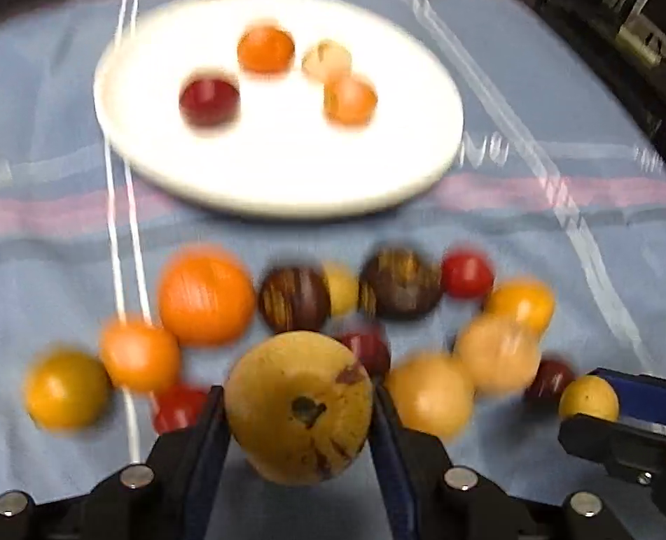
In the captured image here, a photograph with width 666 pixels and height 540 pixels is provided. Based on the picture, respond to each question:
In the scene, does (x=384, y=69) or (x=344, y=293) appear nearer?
(x=344, y=293)

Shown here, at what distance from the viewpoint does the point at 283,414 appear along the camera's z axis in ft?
0.317

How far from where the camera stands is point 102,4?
0.345 metres

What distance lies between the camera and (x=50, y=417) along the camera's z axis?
0.464ft

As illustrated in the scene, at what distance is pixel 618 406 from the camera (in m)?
0.142

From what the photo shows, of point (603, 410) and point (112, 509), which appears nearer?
point (112, 509)

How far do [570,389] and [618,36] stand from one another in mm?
1183

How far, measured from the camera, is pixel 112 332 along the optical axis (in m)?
0.165

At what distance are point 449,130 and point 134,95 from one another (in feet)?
0.708

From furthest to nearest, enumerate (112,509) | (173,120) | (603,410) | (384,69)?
(384,69) → (173,120) → (603,410) → (112,509)

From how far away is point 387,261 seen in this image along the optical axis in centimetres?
21.8

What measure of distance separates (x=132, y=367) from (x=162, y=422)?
0.087 feet

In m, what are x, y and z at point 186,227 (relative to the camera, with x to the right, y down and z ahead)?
(-0.080, -0.024, 0.226)

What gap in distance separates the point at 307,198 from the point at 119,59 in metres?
0.184

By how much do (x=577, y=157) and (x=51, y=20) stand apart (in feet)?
1.728

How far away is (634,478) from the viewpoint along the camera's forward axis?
103mm

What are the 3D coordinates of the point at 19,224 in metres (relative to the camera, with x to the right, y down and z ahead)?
(-0.184, -0.029, 0.204)

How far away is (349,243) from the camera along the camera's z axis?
0.243m

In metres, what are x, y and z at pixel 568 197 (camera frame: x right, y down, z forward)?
(0.187, -0.058, 0.301)

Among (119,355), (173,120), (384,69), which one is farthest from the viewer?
(384,69)

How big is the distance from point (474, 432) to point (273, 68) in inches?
10.74

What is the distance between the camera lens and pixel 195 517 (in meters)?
0.069

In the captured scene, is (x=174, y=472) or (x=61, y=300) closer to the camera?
(x=174, y=472)
